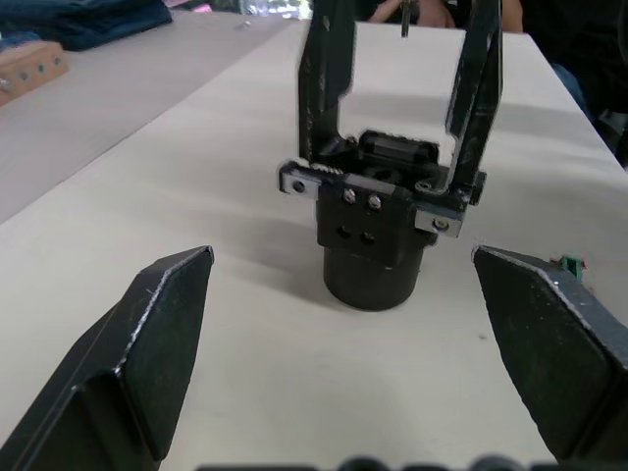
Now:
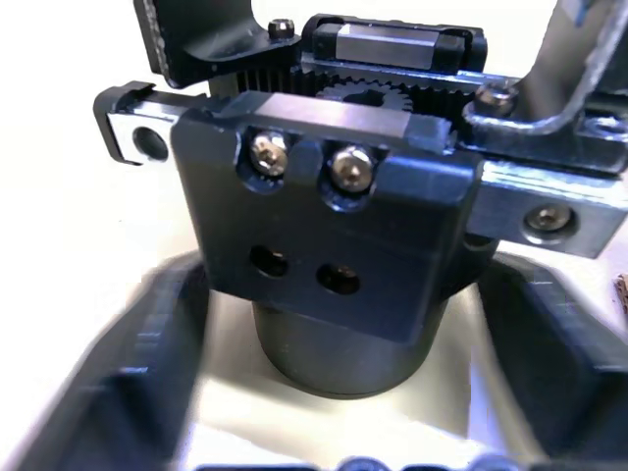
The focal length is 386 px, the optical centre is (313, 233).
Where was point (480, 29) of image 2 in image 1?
[437, 145]
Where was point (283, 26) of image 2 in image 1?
[352, 141]
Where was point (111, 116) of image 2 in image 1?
[284, 174]
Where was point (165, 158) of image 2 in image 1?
[301, 192]
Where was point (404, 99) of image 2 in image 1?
[399, 174]
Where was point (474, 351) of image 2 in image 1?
[434, 295]
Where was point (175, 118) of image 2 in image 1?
[310, 177]
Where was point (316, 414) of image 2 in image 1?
[353, 314]
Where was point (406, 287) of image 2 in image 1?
[393, 244]
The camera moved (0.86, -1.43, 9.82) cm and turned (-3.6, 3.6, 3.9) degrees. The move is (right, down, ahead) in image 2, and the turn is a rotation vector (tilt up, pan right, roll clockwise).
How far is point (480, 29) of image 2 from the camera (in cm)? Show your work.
Match in image 1: (437, 145)
Lens distortion: small
With the camera's turn undone = (437, 145) rotated by (3.6, -3.6, -3.9) degrees = (406, 113)
Shift in y = 113 - 29 = 84 px
Pixels from centre = 113 - 233 = -120 px
Depth = (focal length * move down - pixels from centre * move ahead) / shift = (386 * (-1.43) - (-120) * 9.82) / 84 = (-551.98 - (-1178.4)) / 84 = 626.42 / 84 = 7.5 cm
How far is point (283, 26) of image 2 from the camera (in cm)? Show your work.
Match in image 1: (352, 141)
Lens distortion: small
With the camera's turn undone = (352, 141) rotated by (3.6, -3.6, -3.9) degrees = (321, 114)
Shift in y = 114 - 26 = 88 px
Pixels from centre = 114 - 233 = -119 px
Depth = (focal length * move down - pixels from centre * move ahead) / shift = (386 * (-1.43) - (-119) * 9.82) / 88 = (-551.98 - (-1168.58)) / 88 = 616.6 / 88 = 7.0 cm
